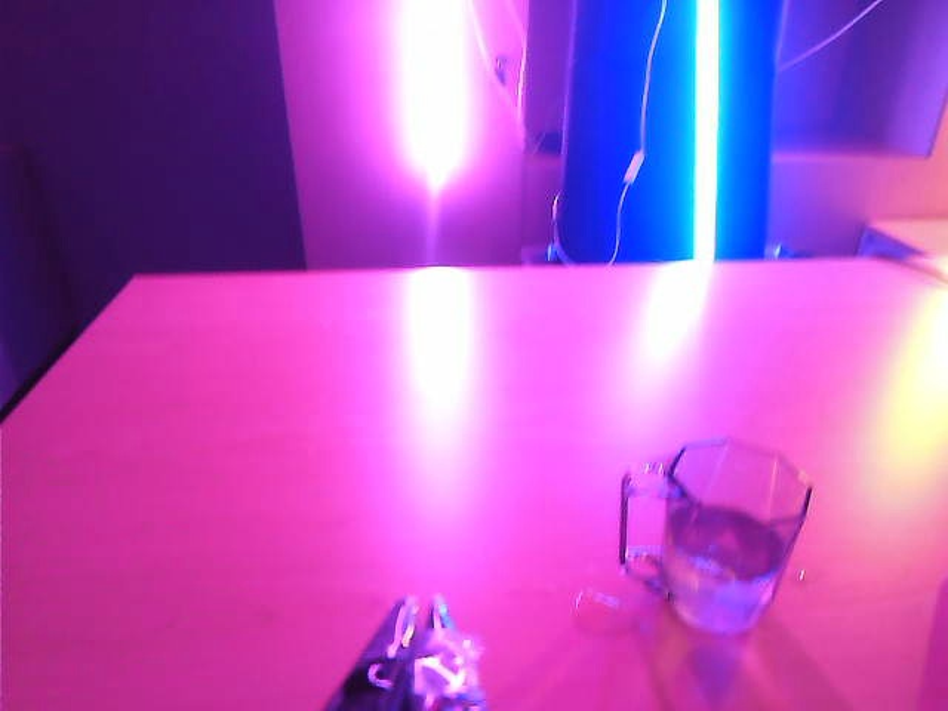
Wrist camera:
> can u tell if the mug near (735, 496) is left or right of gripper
right
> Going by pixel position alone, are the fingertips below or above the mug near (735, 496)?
below
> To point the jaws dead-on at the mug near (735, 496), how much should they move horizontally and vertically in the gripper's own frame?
right 170 millimeters; down 216 millimeters
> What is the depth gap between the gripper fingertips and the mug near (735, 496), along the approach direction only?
280 millimeters
